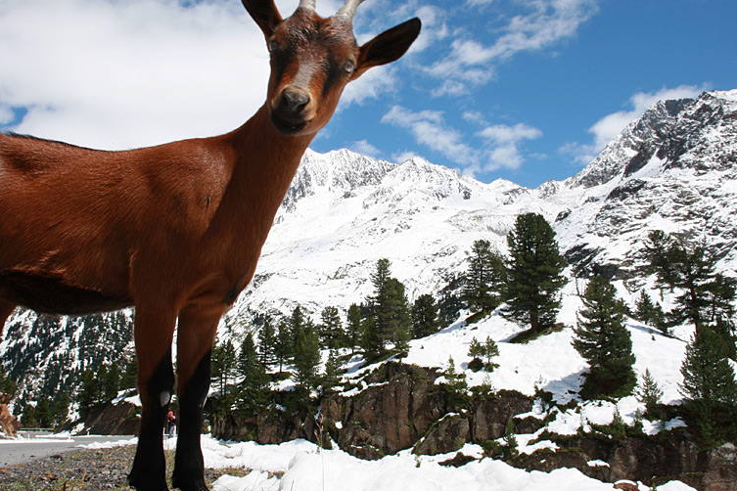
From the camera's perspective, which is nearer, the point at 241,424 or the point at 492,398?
the point at 492,398

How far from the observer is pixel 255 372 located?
2003 inches

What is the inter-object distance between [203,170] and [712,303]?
2294 inches

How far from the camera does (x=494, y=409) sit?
35.6m

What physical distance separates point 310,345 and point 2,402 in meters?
25.8

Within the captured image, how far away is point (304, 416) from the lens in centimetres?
4592

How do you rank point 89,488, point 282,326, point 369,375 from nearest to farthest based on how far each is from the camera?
point 89,488 < point 369,375 < point 282,326

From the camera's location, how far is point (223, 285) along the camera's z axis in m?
3.42

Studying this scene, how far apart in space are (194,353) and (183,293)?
0.80 metres

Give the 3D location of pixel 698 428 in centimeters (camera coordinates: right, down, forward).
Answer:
(2001, 1114, 3024)

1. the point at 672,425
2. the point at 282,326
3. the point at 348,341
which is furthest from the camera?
the point at 282,326

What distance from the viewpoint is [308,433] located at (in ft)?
148

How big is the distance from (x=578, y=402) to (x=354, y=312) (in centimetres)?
3686

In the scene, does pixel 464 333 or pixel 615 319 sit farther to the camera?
pixel 464 333

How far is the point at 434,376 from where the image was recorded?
4127 centimetres

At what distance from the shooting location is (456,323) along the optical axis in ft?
192

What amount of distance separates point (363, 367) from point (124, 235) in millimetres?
49328

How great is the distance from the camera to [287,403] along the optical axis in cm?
4775

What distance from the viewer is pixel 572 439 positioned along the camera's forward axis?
3062 cm

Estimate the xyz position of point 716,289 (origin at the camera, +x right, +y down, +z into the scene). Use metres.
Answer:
(34.56, 4.28, 49.14)

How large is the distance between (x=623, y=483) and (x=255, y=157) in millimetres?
9614

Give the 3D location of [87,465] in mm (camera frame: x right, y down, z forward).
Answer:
(-4765, 3717, 7958)

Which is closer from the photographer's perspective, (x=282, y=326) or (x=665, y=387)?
(x=665, y=387)
